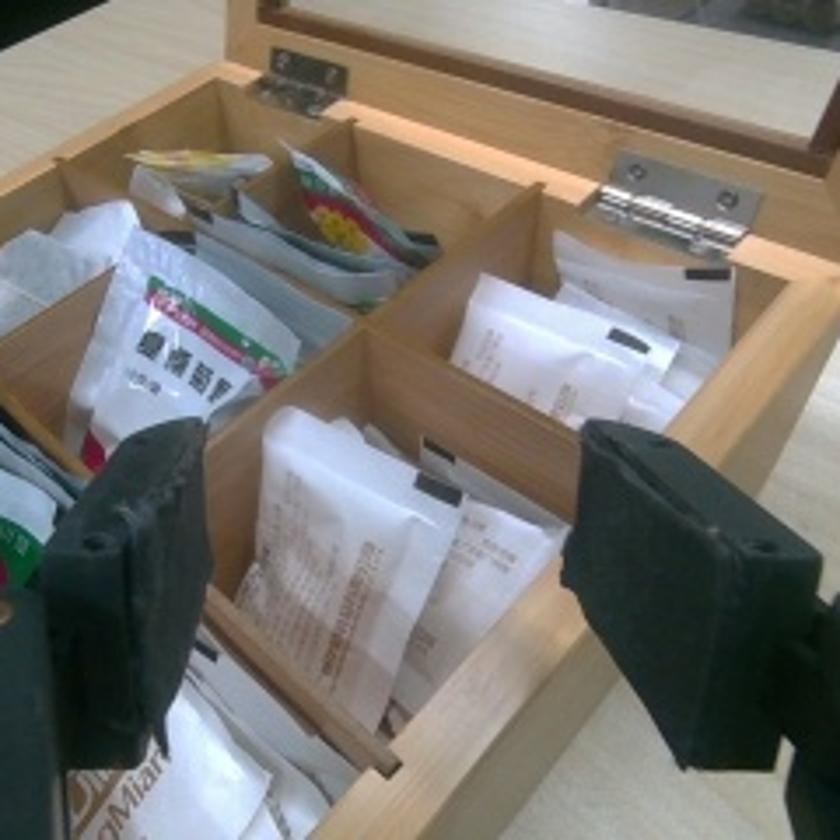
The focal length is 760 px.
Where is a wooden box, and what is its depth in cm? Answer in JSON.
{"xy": [488, 148], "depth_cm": 22.1}
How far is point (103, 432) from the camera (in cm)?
20.4
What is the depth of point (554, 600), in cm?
12.7
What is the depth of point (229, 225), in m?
0.205
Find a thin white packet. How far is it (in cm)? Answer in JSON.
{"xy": [362, 516], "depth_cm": 15.1}
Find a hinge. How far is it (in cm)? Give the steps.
Location: (694, 211)
Opposite edges: (607, 185), (748, 229)
Size in the image = sqrt((748 - 607)**2 + (229 - 185)**2) = 148 px
Real size ~ 3.6 cm
Depth = focal length * real size / size in the image = 760 * 3.6 / 148 = 18.5 cm
